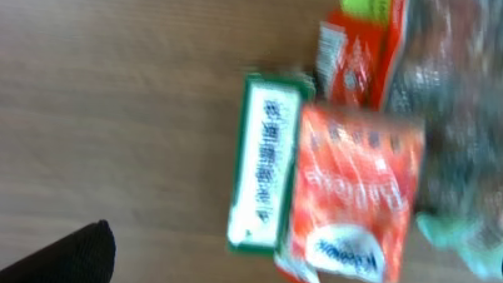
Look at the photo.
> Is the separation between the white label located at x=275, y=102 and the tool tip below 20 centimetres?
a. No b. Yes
b.
